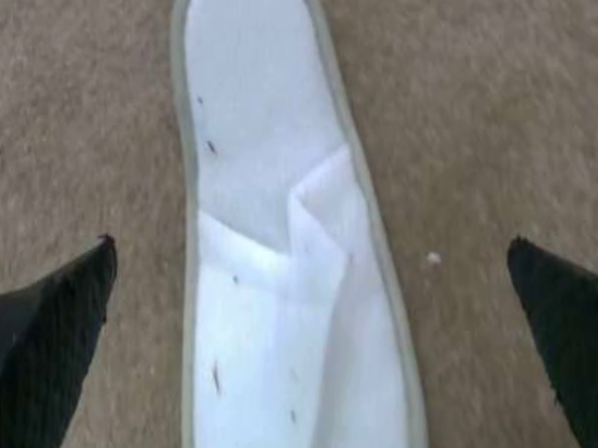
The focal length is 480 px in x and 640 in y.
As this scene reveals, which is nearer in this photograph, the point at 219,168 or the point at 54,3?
the point at 219,168

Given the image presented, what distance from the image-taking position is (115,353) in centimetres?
22.9

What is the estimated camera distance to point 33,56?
277mm

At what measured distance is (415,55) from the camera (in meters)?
0.241

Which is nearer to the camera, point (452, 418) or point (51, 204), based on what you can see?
point (452, 418)

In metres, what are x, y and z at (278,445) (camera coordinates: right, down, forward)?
(-0.008, 0.064, 0.177)

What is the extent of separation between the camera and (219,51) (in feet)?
0.751

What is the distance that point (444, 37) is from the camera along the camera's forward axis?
241 mm

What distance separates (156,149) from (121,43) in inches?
2.24

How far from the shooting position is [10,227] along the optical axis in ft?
0.834

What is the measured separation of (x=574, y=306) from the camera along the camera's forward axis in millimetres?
101

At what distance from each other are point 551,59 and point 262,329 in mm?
166

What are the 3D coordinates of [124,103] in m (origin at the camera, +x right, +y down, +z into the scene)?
(-0.097, -0.050, 0.260)

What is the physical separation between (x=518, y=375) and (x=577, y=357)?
0.364 ft

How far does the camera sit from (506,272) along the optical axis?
0.694ft

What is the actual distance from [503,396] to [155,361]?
0.159 meters

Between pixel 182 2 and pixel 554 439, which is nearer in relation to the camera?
pixel 554 439

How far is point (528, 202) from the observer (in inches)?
8.55

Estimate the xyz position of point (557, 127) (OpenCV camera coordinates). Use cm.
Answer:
(11.7, -3.3, 22.3)

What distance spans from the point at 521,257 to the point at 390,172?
11.1 centimetres

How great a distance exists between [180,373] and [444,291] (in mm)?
126
